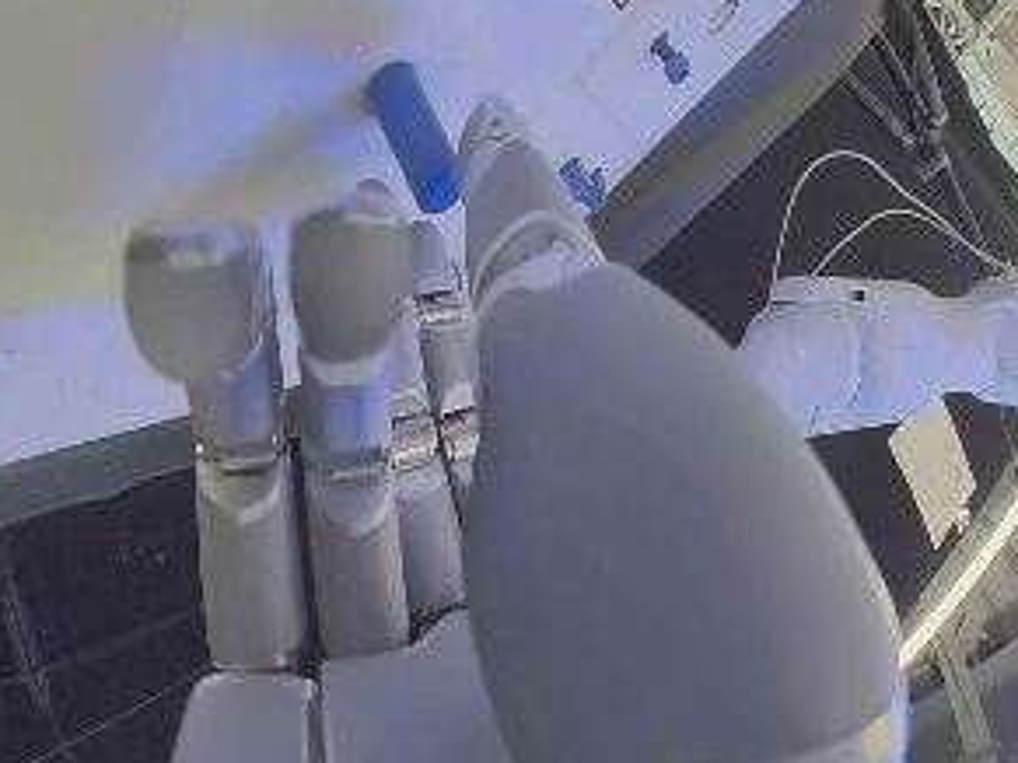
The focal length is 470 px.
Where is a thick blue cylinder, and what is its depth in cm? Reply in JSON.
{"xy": [397, 96], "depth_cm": 13.0}
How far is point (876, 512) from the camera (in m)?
0.97
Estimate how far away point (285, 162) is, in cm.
13.7
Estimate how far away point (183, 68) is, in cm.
8.8
